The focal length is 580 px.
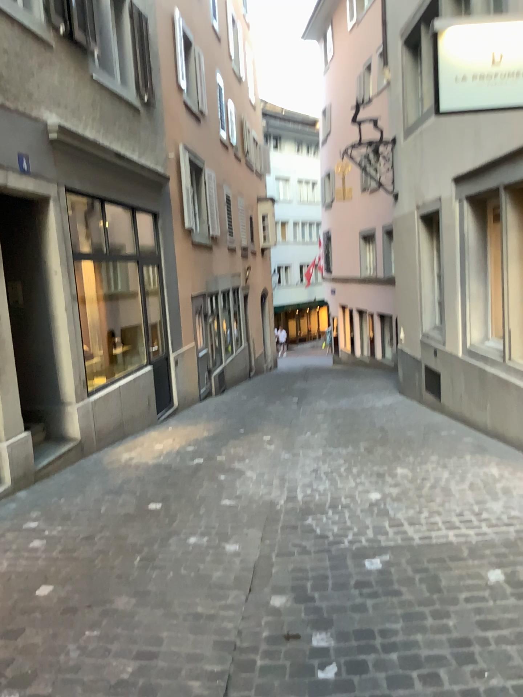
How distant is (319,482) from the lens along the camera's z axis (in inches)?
176

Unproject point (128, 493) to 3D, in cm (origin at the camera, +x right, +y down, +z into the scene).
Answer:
(-100, 115, 436)

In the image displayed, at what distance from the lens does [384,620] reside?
2418 mm

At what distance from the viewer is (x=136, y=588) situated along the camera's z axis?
2.84 m

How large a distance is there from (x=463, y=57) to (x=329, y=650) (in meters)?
3.57

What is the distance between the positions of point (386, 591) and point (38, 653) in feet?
4.98

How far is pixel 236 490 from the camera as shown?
4367mm

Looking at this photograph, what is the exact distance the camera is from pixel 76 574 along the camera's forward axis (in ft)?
9.89

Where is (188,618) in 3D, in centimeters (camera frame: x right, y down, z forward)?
(-32, 122, 254)

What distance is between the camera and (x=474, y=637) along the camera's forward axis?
88.4 inches

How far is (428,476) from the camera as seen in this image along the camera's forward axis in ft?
14.3

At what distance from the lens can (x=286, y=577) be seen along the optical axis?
114 inches

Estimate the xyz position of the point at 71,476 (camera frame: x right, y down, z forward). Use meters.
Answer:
(-1.62, 1.16, 4.92)

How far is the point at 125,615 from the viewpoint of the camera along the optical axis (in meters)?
2.58

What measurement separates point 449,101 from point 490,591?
10.1 ft
